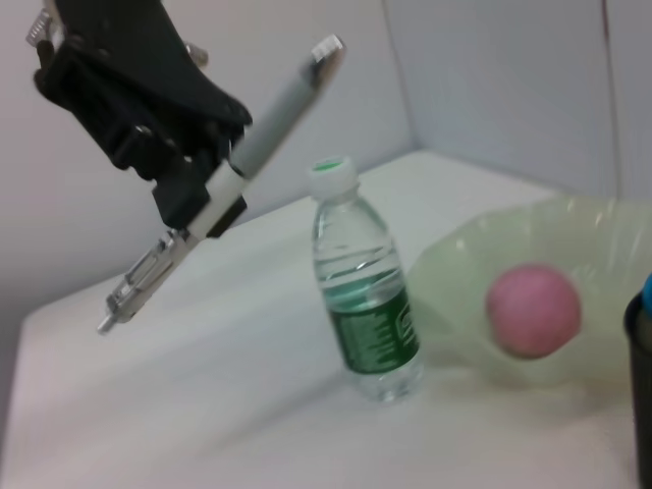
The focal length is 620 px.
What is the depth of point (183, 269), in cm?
78.2
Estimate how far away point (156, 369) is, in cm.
58.1
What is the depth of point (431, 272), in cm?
50.9
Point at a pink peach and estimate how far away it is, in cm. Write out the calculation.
Pixel: (532, 312)
Opposite edges: (490, 323), (578, 298)
Apparent size = sqrt((578 - 490)**2 + (323 - 298)**2) = 91 px
Physical size ~ 6.2 cm
Distance = focal length * physical size / apparent size = 620 * 6.2 / 91 = 42.2 cm
